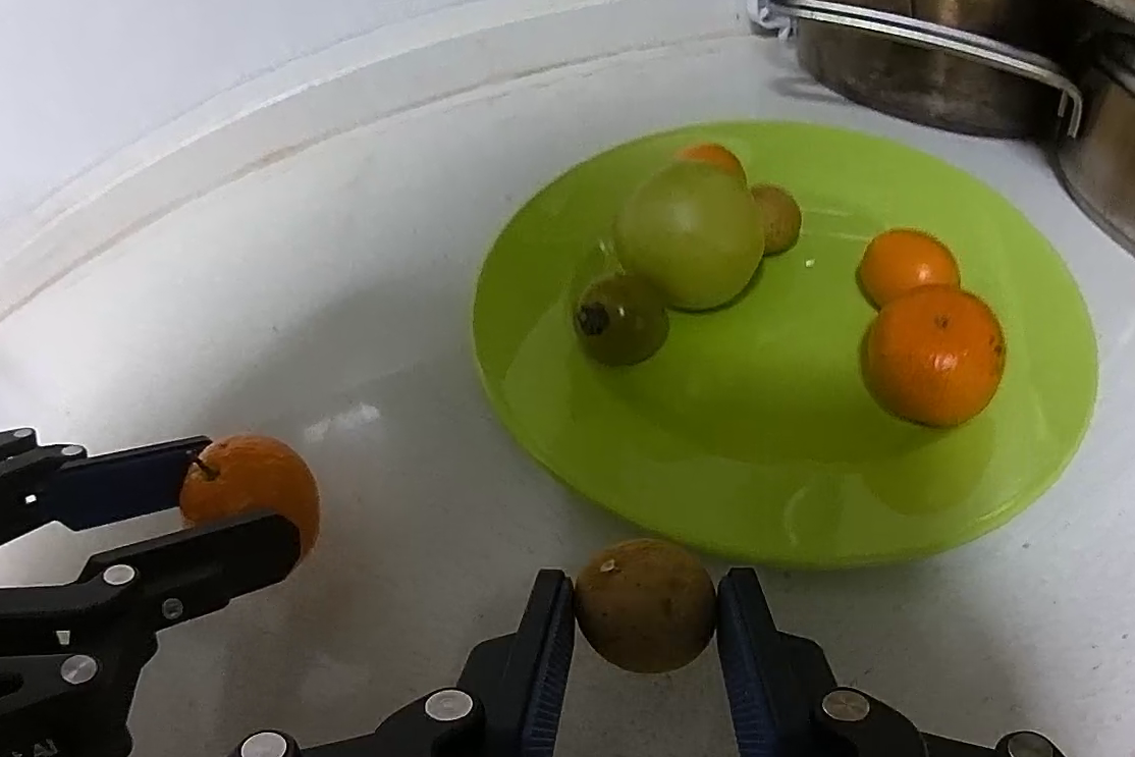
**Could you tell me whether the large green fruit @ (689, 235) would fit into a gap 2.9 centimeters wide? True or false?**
false

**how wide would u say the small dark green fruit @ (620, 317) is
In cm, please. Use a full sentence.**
The small dark green fruit @ (620, 317) is approximately 2.8 centimeters in width.

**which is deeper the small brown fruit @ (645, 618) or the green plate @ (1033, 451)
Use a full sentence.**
Depth comparison of the small brown fruit @ (645, 618) and the green plate @ (1033, 451): the farther is the green plate.

